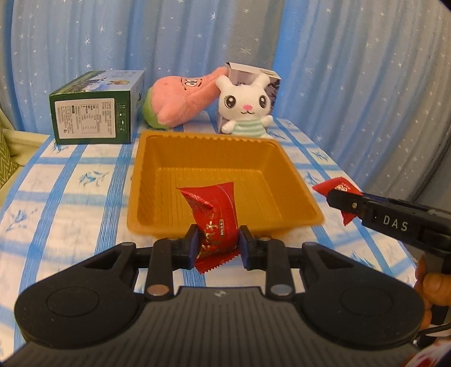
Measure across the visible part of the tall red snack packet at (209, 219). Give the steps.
Physical size ≈ 5.8 cm
Endpoints: (206, 186), (215, 267)
Size in the image = √((215 - 206)² + (267 - 186)²) = 81 px
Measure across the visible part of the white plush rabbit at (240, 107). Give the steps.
Physical size ≈ 12.2 cm
Endpoints: (218, 109), (270, 105)
Size in the image = √((270 - 218)² + (109 - 105)²) = 52 px
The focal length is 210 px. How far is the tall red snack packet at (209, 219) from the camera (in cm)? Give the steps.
Distance = focal length · physical size / size in the image = 210 · 5.8 / 81 = 15.0 cm
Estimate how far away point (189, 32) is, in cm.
61.3
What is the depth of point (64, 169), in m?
0.341
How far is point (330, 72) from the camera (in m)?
0.623
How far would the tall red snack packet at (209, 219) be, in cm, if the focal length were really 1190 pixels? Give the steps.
Distance = focal length · physical size / size in the image = 1190 · 5.8 / 81 = 85.2 cm
